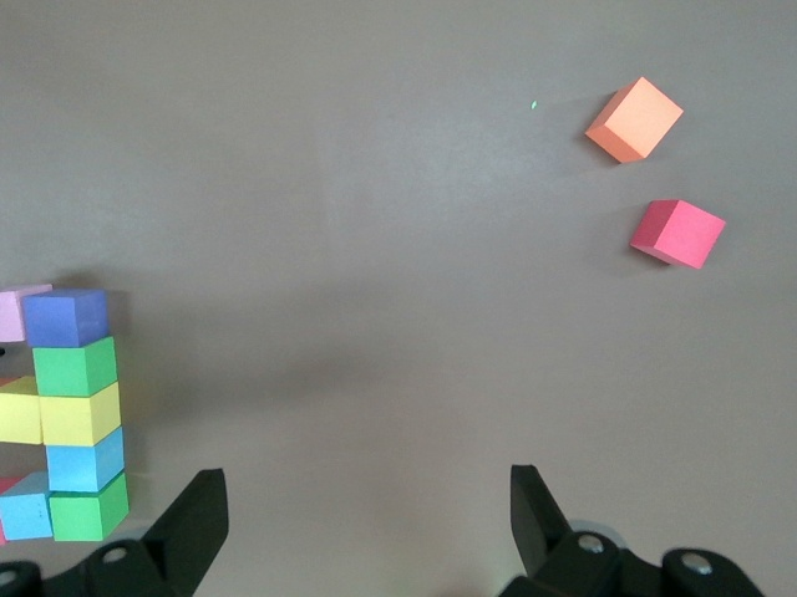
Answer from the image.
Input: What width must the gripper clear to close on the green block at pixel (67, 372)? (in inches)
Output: 2.2
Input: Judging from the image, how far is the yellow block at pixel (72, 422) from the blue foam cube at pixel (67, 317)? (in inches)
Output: 5.0
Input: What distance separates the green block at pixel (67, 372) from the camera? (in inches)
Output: 21.7
